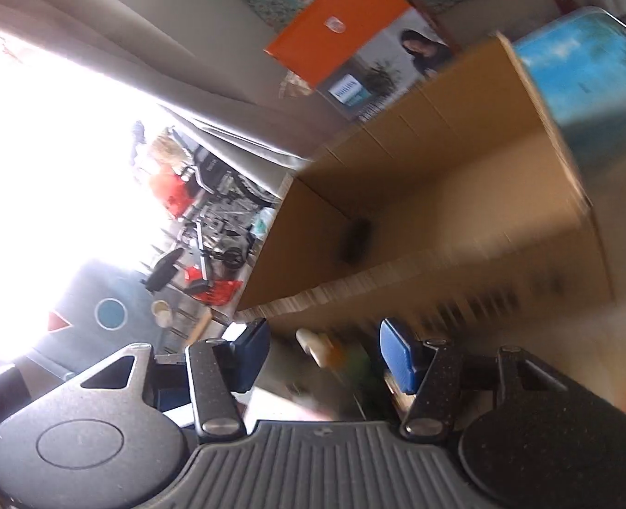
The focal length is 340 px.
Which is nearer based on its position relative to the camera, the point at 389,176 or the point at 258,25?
the point at 389,176

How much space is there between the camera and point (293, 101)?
61.10 inches

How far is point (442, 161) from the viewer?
40.8 centimetres

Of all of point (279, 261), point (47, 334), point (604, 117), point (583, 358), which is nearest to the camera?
point (583, 358)

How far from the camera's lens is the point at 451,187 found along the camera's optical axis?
397 mm

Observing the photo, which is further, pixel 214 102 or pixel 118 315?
pixel 118 315

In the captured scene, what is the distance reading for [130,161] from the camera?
7.524ft

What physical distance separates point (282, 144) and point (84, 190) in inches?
65.01

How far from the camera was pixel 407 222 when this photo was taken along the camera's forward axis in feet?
1.400

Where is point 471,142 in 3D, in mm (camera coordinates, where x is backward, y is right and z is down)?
(-370, 189, -134)

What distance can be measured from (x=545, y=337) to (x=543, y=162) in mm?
191

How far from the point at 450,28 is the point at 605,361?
5.668ft

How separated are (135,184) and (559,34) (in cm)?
262.0

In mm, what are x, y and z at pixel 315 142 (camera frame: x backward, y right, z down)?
(-1561, 11, -519)

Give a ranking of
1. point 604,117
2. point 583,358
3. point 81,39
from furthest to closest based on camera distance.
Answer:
point 81,39
point 604,117
point 583,358

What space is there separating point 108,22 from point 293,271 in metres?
1.598

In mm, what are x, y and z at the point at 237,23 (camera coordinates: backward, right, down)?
(-1473, -397, -1181)

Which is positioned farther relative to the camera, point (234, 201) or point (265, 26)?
point (234, 201)

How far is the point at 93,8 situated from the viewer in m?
1.070

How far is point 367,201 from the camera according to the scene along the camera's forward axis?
19.69 inches

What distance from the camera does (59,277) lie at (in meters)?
1.922

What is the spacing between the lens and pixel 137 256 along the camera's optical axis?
2308 mm

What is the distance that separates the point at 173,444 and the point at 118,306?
2506 mm
